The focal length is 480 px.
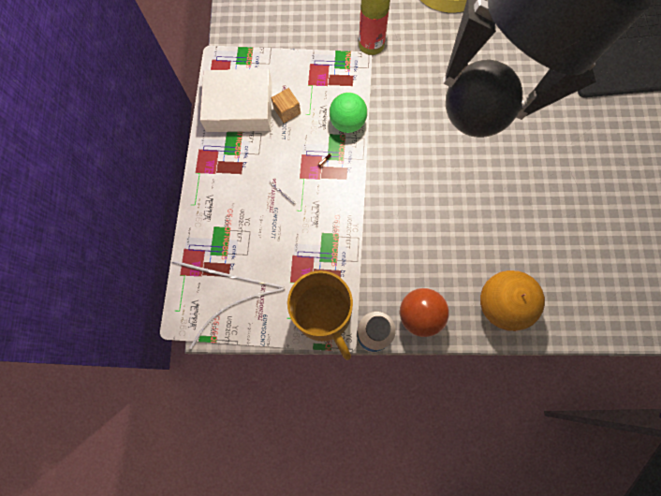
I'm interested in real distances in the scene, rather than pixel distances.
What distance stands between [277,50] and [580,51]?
608 mm

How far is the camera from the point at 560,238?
71.0cm

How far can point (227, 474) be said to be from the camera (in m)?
1.358

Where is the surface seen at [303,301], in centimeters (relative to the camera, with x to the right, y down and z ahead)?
(-3.9, 7.9, 68.7)

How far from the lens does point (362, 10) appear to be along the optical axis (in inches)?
28.29

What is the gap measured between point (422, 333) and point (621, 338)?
11.37 inches

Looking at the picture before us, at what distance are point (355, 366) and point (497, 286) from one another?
0.874 meters

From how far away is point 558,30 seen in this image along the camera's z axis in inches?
11.07

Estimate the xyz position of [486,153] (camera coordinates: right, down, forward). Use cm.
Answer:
(24.4, -14.8, 74.9)

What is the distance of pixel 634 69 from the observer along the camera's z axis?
2.523 feet

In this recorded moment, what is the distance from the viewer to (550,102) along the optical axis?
1.165ft

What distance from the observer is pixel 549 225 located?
2.348 ft

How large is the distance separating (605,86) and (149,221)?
109.1cm

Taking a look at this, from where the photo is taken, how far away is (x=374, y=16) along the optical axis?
71.5cm

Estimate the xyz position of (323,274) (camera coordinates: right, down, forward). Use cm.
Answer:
(-0.9, 3.6, 62.2)

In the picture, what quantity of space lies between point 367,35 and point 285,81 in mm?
150

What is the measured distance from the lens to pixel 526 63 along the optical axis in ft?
2.594
